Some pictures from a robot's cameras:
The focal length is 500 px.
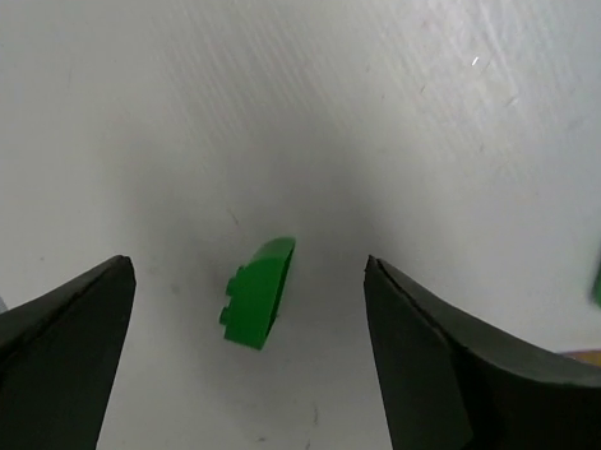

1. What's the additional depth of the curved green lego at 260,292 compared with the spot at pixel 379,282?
3.7 inches
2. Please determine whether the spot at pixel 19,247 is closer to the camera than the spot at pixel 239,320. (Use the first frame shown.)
No
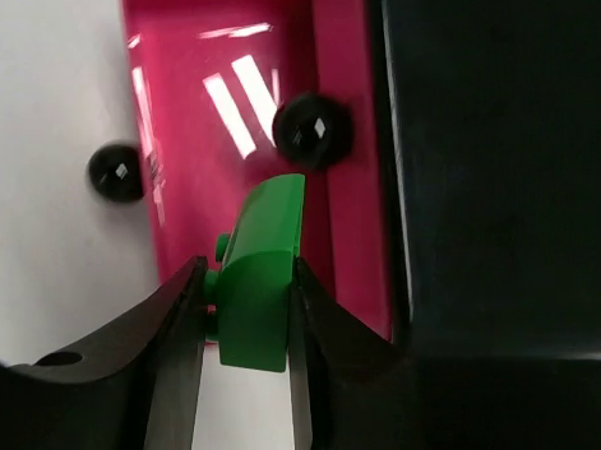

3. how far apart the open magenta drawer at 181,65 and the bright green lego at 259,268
6.2 inches
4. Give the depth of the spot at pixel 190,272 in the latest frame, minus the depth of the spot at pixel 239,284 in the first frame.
-4.1 inches
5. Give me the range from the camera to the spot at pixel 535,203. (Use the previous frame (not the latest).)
9.0 inches
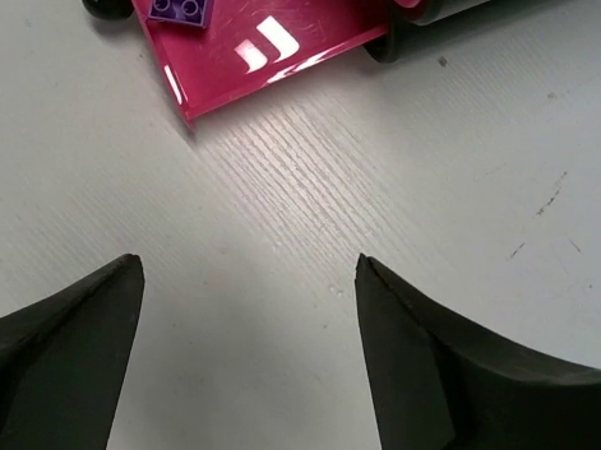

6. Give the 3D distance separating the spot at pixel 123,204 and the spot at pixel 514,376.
10.5 inches
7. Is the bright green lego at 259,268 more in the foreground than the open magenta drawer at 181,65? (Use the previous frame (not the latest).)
Yes
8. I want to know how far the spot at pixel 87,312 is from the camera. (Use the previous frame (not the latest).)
12.1 inches
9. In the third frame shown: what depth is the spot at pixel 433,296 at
12.4 inches
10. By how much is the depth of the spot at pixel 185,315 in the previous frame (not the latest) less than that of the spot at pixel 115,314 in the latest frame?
0.9 inches
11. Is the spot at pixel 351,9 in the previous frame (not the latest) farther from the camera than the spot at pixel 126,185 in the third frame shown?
No
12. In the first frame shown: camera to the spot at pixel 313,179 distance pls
9.5 inches
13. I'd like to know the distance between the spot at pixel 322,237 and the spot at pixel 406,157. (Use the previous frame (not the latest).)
3.8 inches
